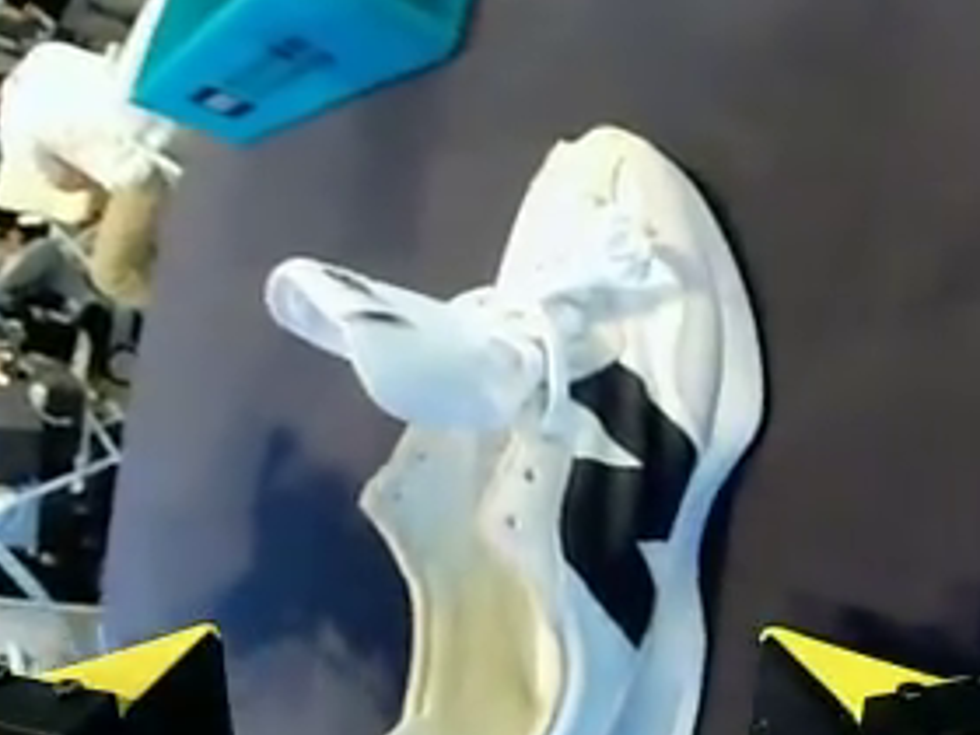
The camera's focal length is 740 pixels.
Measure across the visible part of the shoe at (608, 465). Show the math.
Actual size ≈ 15.1 cm
Opposite edges: (368, 517), (755, 434)
Size in the image = sqrt((755 - 368)^2 + (517 - 434)^2) = 396 px
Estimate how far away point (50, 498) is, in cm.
246.1
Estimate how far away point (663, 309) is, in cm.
26.7
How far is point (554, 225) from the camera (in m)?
0.29
